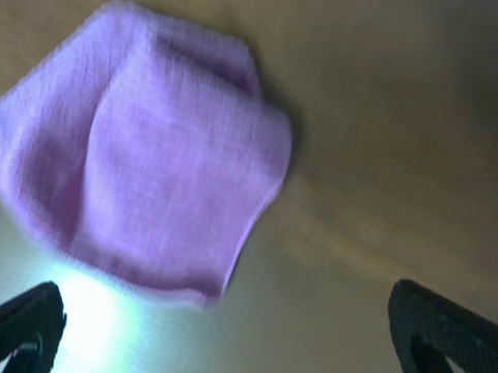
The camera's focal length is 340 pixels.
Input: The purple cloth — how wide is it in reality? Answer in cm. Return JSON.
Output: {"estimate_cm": 18.6}
